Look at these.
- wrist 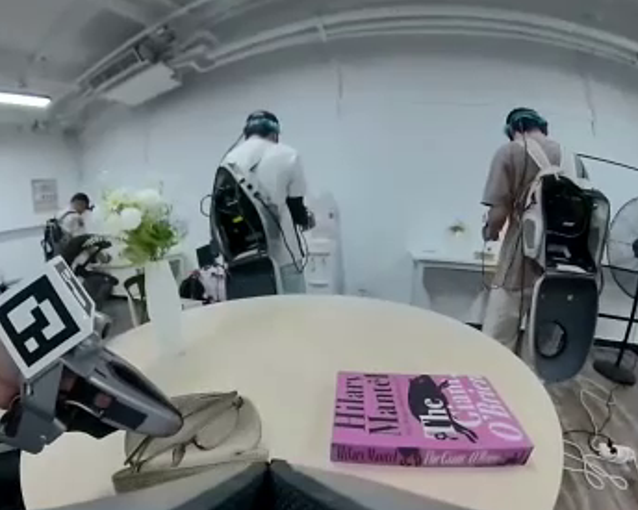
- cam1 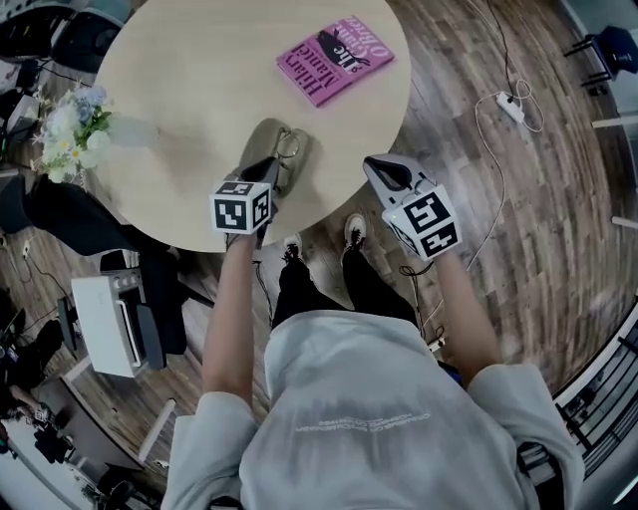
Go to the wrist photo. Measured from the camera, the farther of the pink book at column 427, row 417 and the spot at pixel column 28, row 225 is the spot at pixel column 28, row 225.
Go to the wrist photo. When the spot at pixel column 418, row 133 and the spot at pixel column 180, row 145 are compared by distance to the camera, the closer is the spot at pixel column 418, row 133.
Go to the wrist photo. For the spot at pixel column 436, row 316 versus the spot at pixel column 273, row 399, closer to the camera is the spot at pixel column 273, row 399.
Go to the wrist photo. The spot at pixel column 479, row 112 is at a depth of 2.45 meters.
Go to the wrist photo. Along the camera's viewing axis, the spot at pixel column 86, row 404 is 0.15 meters out.
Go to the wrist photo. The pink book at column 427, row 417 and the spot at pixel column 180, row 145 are 3.78 meters apart.
